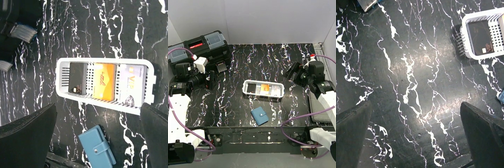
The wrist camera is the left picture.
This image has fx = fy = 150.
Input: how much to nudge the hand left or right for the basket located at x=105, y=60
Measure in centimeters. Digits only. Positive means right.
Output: 1.6
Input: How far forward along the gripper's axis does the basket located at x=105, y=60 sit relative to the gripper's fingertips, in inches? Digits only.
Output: 6.9
